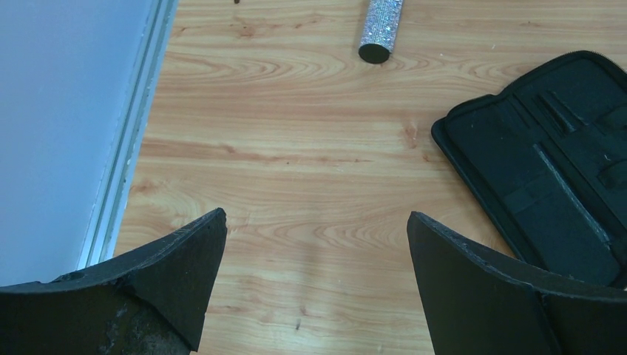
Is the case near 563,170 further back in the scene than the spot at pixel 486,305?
Yes.
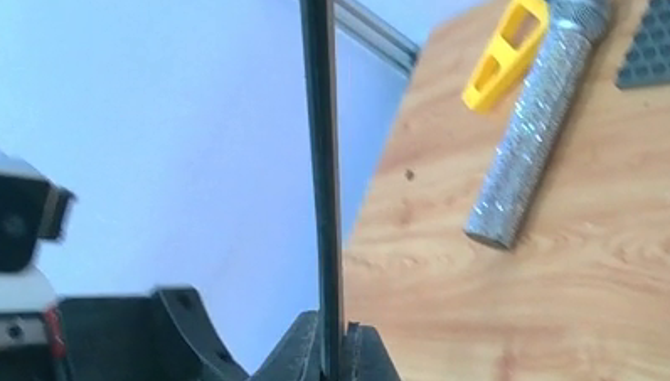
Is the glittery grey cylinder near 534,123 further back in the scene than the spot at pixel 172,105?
No.
